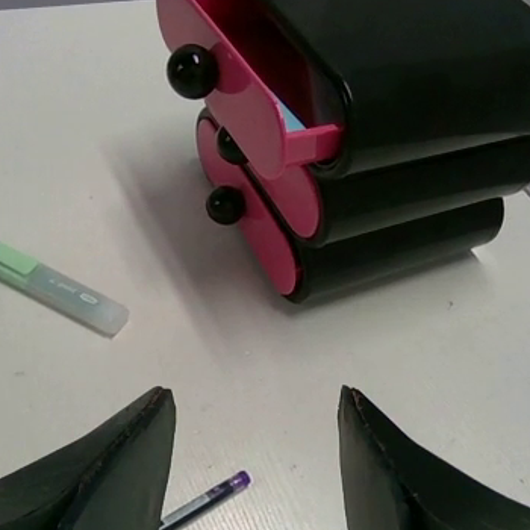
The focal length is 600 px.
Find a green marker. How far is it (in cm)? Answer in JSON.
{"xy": [5, 264], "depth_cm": 41.6}
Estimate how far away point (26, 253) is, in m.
0.445
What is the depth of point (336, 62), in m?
0.324
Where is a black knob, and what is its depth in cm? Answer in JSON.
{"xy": [191, 67], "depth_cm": 34.4}
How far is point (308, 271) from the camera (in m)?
0.416
